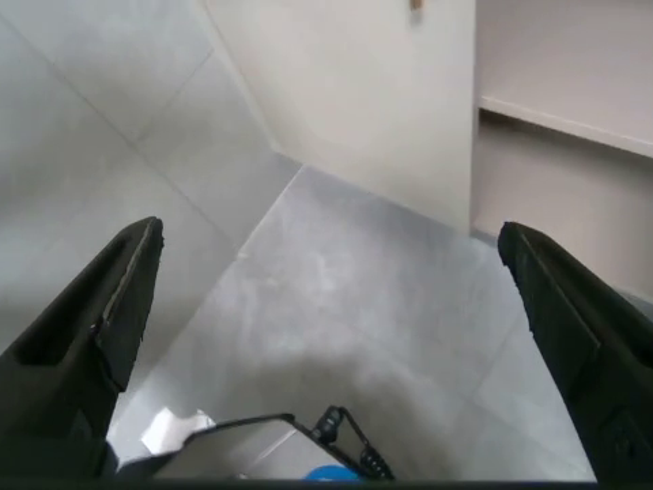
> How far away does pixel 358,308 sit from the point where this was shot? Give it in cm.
It's roughly 89.8 cm from the lens.
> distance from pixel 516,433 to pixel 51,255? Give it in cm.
I'd say 78.7 cm.
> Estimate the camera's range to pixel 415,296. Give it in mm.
Close to 880 mm.
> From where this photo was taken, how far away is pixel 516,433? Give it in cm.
Somewhere near 74.8 cm.
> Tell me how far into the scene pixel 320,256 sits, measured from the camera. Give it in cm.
96.4 cm.
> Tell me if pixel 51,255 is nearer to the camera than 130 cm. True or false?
True
